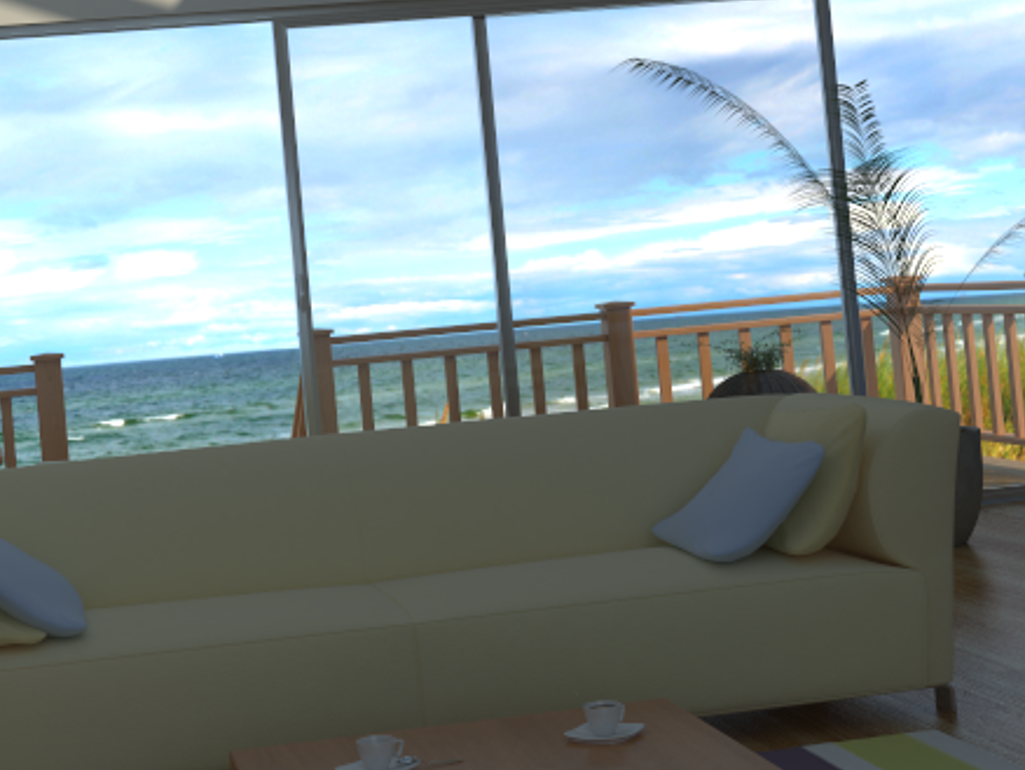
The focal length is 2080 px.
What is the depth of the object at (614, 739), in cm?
351.0
